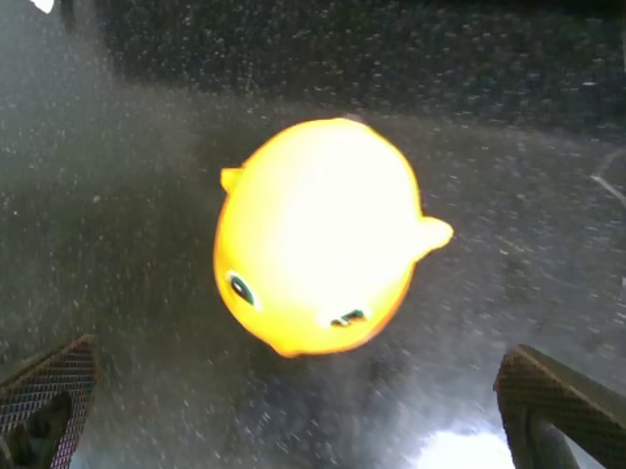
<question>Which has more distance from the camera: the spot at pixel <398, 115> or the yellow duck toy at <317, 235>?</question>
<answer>spot at pixel <398, 115></answer>
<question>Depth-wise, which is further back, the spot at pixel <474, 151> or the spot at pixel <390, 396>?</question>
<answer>spot at pixel <474, 151></answer>
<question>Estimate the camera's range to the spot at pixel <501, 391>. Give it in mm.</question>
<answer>102</answer>
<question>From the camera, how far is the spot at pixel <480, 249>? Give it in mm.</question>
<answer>239</answer>
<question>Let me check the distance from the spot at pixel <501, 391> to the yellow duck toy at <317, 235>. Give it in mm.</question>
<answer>56</answer>
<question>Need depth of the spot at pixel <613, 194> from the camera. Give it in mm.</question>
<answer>247</answer>
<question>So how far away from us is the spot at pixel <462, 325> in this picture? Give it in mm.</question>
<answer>228</answer>
